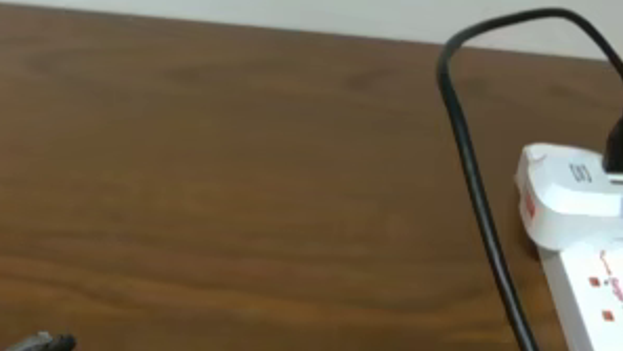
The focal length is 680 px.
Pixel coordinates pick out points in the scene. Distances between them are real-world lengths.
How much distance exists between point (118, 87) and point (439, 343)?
309 mm

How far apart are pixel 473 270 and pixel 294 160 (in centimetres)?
13.7

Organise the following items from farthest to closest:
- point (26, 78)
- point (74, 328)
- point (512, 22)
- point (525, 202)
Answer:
point (512, 22), point (26, 78), point (525, 202), point (74, 328)

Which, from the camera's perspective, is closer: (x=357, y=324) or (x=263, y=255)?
(x=357, y=324)

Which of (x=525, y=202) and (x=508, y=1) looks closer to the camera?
(x=525, y=202)

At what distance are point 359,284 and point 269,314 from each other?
1.87 inches

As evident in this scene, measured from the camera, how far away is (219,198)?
1.306ft

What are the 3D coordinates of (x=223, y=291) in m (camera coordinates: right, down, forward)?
(-0.041, 0.055, 0.337)

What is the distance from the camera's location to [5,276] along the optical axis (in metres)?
0.34

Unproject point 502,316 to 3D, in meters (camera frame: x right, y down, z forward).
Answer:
(0.093, 0.068, 0.325)

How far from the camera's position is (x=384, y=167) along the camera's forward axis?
1.409 ft

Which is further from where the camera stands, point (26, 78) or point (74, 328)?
point (26, 78)

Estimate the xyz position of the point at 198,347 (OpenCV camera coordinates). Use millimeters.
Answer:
(-48, 75, 308)

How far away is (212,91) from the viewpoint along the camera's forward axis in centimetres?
50.5

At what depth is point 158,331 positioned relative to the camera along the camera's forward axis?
315mm

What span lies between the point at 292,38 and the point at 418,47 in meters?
0.11

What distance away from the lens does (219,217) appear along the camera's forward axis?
383 mm

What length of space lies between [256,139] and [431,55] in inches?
7.86

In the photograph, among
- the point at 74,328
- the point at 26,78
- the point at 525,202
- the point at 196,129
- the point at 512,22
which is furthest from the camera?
the point at 512,22

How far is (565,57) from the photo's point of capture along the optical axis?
1.905ft

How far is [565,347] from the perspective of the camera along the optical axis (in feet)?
1.00

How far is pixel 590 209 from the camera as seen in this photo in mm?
322

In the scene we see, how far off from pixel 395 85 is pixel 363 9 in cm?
10.7
